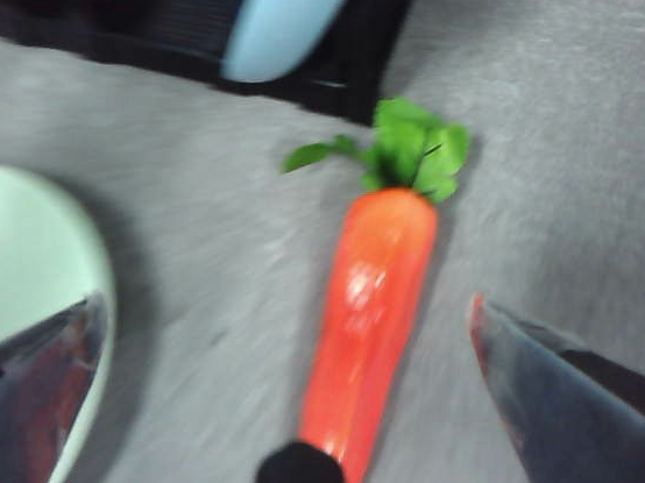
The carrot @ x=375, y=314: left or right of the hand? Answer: From what I can see, right.
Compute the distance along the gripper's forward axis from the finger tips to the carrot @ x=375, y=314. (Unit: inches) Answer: 2.2 inches forward.
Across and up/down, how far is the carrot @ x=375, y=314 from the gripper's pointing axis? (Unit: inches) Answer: It's 1.3 inches right and 1.5 inches down in the gripper's frame.
